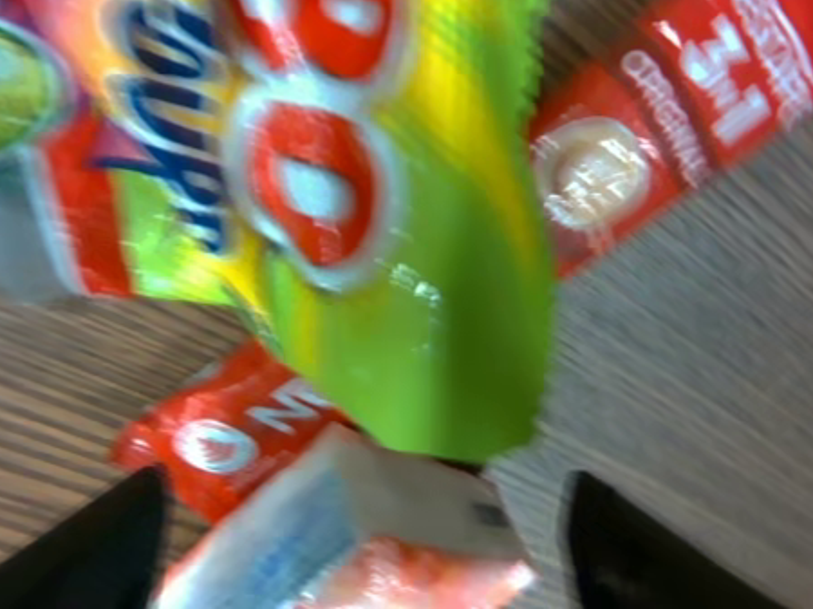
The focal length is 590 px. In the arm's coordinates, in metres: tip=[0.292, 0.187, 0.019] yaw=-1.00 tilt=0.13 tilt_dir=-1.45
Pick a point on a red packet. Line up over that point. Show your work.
Red packet: pixel (777, 29)
Where the gripper would land: (363, 496)
Error right in the image ≈ 0.068 m
Error up in the image ≈ 0.068 m
Image right, in the arm's axes = (cos(yaw), sin(yaw)) = (cos(-1.00), sin(-1.00)) = (0.540, -0.841)
Image up, in the arm's axes = (-sin(yaw), cos(yaw)) = (0.841, 0.540)
Move = error right × image right + error up × image up = 0.068 × (0.540, -0.841) + 0.068 × (0.841, 0.540) = (0.094, -0.020) m
New position = tip + move = (0.292, 0.187) + (0.094, -0.020) = (0.386, 0.167) m
Length of the move = √(0.094² + (-0.020)²) = 0.096 m
Lined up before moving (within 0.02 m)? 0.096 ≥ 0.02, so no
